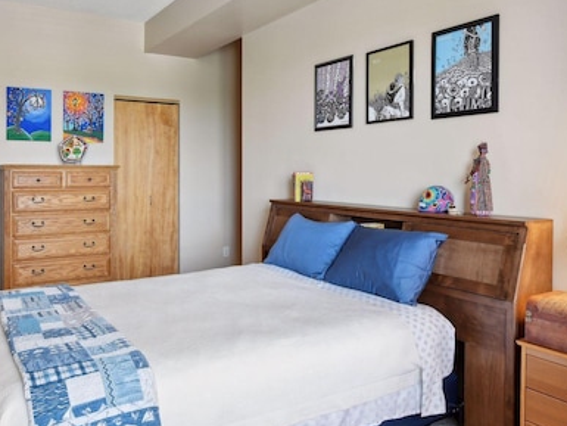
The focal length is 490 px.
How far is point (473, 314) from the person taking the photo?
250 cm

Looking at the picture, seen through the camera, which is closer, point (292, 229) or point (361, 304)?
point (361, 304)

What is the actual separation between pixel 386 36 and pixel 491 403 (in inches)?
88.7

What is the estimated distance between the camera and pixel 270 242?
408cm

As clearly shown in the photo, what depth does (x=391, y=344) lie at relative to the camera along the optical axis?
7.28 feet

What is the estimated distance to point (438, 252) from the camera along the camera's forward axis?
2.73 m

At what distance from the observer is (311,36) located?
3921mm

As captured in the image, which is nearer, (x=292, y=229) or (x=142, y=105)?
(x=292, y=229)

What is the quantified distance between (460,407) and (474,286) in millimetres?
630

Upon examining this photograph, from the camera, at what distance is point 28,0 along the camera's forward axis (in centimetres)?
436

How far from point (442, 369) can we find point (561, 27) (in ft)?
5.69

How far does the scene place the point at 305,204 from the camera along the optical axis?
375 centimetres

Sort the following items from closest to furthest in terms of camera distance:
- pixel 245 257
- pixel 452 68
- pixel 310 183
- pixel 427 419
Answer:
pixel 427 419, pixel 452 68, pixel 310 183, pixel 245 257

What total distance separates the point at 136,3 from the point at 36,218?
2.26 meters

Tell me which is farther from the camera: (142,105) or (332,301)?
(142,105)

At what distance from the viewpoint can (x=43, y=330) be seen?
6.38 ft

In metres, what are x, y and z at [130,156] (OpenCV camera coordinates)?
(-1.70, -0.62, 5.27)

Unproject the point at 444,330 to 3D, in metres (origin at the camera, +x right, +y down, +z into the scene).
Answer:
(0.74, 0.54, 2.43)

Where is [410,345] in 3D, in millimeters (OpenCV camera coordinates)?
(548, 579, 2282)

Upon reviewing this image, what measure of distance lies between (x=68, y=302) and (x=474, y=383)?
78.8 inches

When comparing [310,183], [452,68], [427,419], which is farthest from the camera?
[310,183]

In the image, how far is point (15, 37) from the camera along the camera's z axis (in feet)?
14.5

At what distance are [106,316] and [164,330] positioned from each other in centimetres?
36
